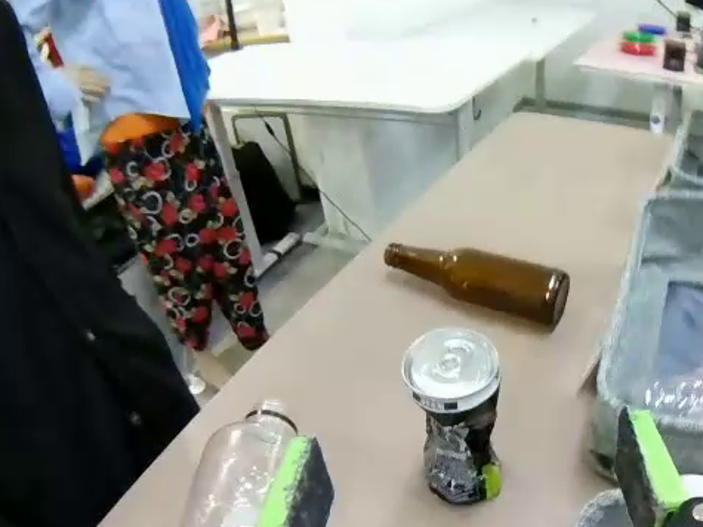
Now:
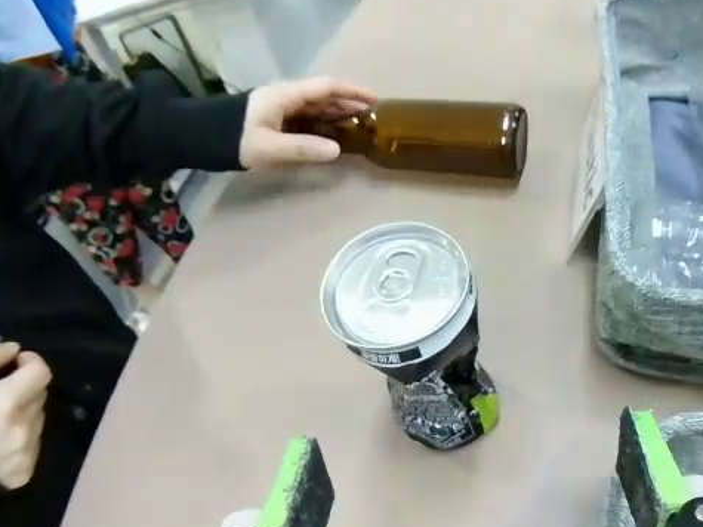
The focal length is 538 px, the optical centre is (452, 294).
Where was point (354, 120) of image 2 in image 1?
[439, 258]
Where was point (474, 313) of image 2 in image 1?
[496, 392]
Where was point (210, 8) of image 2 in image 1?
[322, 120]
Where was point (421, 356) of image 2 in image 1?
[457, 408]
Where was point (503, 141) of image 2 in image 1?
[547, 296]
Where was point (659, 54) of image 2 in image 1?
[684, 247]
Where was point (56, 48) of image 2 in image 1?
[186, 115]
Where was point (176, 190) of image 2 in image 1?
[257, 277]
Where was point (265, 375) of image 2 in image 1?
[330, 427]
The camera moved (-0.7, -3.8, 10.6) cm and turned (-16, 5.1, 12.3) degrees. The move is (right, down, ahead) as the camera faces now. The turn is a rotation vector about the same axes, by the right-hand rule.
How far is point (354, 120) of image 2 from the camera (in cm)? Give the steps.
Same point in image 1: (439, 258)
Lens distortion: too large to triangulate
Depth by eye ≈ 39.6 cm
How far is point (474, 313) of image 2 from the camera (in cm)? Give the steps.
Same point in image 1: (496, 392)
Lens distortion: small
Corrected for the turn = (496, 392) rotated by (16, -5.1, -12.3) degrees = (451, 235)
Shift in y = 235 − 313 = -78 px
Pixels from centre = 235 − 294 = -59 px
Depth = (focal length × move down − pixels from centre × move ahead) / shift = (538 × (-3.8) − (-59) × 10.6) / (-78) = (-2044.4 − (-625.4)) / (-78) = -1419 / (-78) = 18.2 cm
